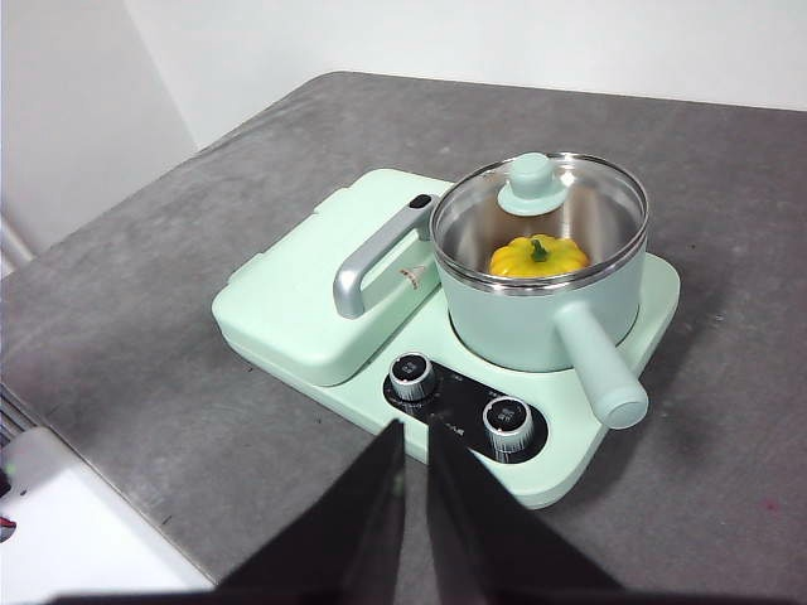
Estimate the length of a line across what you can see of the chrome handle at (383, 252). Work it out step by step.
Actual size ~ 13.3 cm
Edges: (335, 307), (435, 195)
Size in pixels = sqrt((435 - 335)**2 + (307 - 195)**2) = 150 px
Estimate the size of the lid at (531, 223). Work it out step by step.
Actual size ~ 15.2 cm
Edges: (430, 223), (646, 223)
Size in pixels = 646 - 430 = 216 px
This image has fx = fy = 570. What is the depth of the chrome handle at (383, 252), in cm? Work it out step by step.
Depth = focal length * actual size / size in pixels = 570 * 13.3 / 150 = 50.5 cm
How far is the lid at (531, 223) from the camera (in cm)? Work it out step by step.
Depth = focal length * actual size / size in pixels = 570 * 15.2 / 216 = 40.1 cm
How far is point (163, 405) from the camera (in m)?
0.560
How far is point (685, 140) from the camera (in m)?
0.698
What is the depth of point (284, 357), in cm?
46.0
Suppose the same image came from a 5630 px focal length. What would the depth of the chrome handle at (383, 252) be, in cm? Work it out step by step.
Depth = focal length * actual size / size in pixels = 5630 * 13.3 / 150 = 499.2 cm
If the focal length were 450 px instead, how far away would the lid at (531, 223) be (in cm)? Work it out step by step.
Depth = focal length * actual size / size in pixels = 450 * 15.2 / 216 = 31.7 cm
